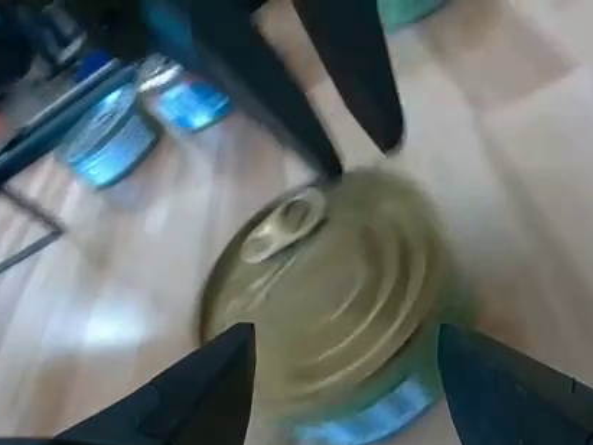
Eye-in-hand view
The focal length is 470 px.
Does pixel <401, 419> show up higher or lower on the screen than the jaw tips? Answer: Lower
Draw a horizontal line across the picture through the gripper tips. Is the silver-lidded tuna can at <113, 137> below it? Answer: No
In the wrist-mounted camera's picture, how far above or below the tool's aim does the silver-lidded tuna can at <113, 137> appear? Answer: Up: 2.6 cm
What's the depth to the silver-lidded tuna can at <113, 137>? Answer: 34.3 cm
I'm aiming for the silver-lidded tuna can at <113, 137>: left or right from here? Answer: Left
